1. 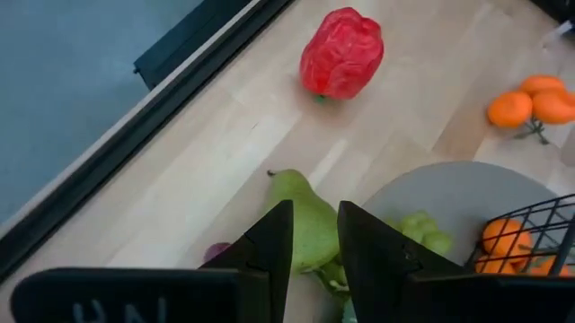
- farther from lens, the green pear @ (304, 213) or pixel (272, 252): green pear @ (304, 213)
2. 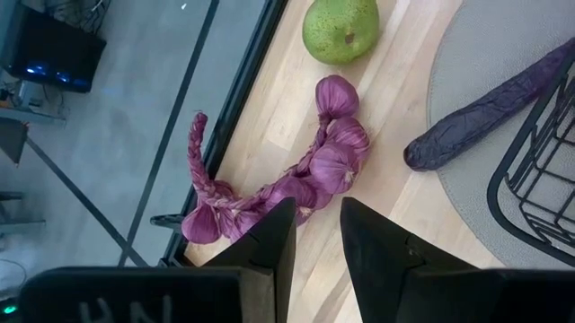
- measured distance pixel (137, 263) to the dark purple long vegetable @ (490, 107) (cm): 222.6
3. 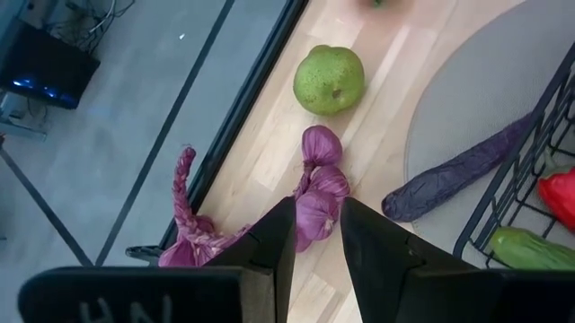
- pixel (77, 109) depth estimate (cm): 253.8
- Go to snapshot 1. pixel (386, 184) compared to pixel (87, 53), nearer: pixel (386, 184)
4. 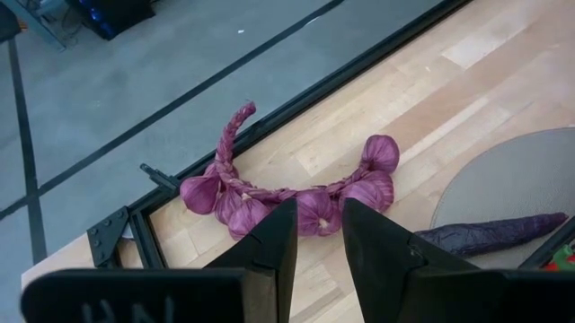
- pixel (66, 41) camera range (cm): 270.0
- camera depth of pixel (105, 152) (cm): 184.5
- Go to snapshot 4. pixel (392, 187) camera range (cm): 33.0
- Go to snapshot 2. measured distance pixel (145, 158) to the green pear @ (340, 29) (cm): 205.2
